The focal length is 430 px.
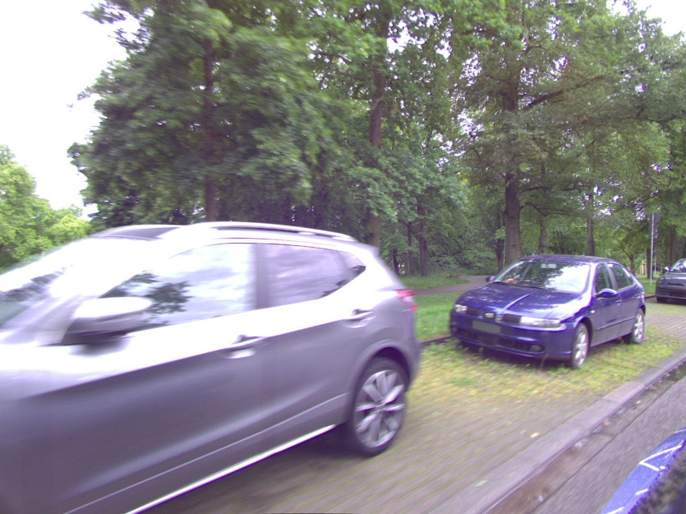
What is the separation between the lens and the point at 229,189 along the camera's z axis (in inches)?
439

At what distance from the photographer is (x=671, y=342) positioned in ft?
24.9

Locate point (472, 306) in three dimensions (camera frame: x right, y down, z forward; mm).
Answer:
(1808, 679, 6180)

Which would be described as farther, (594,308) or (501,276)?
(501,276)

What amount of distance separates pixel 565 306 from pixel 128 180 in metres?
8.66

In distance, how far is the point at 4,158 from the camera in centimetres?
3948

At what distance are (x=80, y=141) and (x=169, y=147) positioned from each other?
202 centimetres

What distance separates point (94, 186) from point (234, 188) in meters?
3.92

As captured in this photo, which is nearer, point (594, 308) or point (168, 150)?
point (594, 308)

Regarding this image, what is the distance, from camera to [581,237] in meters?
46.6

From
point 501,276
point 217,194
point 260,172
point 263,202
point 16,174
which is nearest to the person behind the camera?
point 260,172

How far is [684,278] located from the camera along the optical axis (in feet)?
46.1

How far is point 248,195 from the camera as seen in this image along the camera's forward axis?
11.8 m

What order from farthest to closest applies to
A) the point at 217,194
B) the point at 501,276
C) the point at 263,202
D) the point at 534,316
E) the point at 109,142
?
1. the point at 263,202
2. the point at 217,194
3. the point at 109,142
4. the point at 501,276
5. the point at 534,316

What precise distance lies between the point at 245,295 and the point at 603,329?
5006 mm

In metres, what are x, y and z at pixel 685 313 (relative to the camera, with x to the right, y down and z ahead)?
(8.59, 1.37, 11.41)

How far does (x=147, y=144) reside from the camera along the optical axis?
21.6 feet

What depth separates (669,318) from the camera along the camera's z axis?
35.0ft

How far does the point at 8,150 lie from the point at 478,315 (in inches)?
1964

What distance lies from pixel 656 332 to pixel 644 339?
1205mm

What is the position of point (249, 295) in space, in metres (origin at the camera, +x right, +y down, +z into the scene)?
(-0.87, 0.34, 3.89)

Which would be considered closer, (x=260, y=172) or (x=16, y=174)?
(x=260, y=172)

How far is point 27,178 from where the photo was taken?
4013cm
